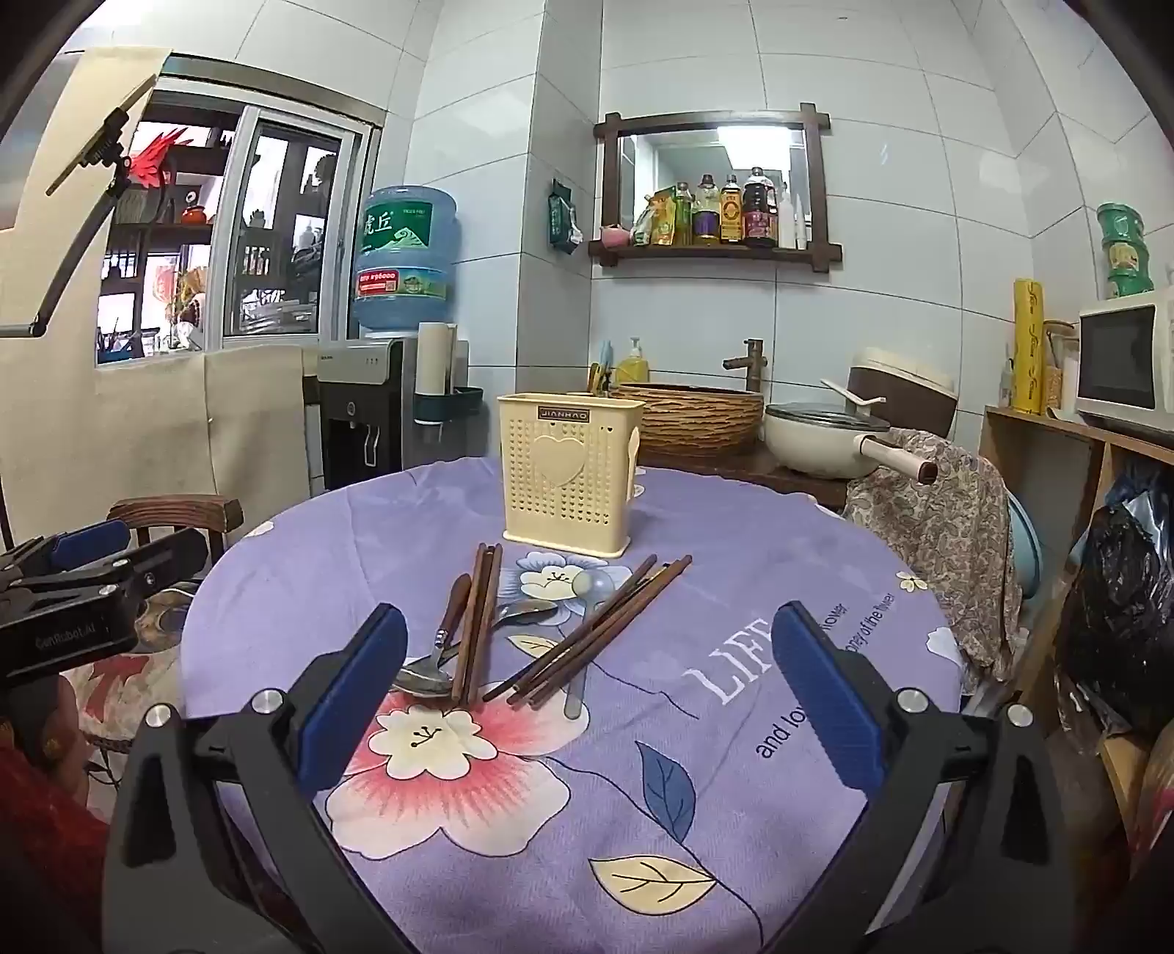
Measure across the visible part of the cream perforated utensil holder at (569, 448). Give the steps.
True size ≈ 13.7 cm
Edge pixels: (502, 469), (633, 480)
Size in pixels = √((633 − 502)² + (480 − 469)²) = 131 px
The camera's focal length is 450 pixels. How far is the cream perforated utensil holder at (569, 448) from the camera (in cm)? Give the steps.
Distance = focal length × true size ÷ size in pixels = 450 × 13.7 ÷ 131 = 47.1 cm
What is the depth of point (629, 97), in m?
1.187
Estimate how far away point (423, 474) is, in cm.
69.9
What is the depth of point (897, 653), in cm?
27.4
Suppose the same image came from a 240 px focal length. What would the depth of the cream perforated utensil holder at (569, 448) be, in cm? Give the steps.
Distance = focal length × true size ÷ size in pixels = 240 × 13.7 ÷ 131 = 25.1 cm
